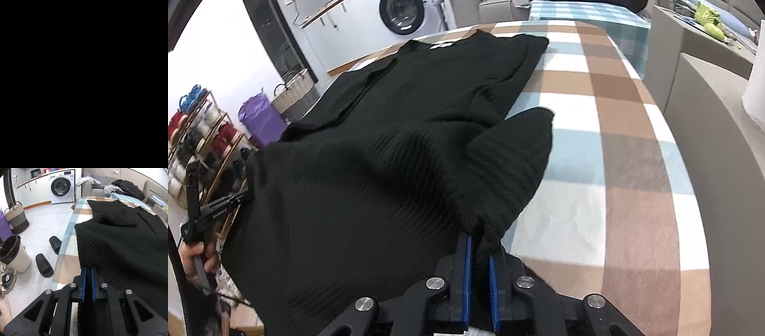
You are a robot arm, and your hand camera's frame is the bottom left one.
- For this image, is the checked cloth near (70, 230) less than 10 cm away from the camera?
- No.
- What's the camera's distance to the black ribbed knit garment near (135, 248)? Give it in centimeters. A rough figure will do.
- Approximately 17 cm.
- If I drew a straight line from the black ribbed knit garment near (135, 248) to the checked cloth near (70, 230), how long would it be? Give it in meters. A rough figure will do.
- Approximately 0.20 m.
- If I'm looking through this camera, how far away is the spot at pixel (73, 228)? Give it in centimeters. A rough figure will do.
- Approximately 25 cm.
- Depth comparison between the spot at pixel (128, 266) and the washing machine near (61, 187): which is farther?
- The washing machine near (61, 187).
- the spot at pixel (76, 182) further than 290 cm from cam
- No.
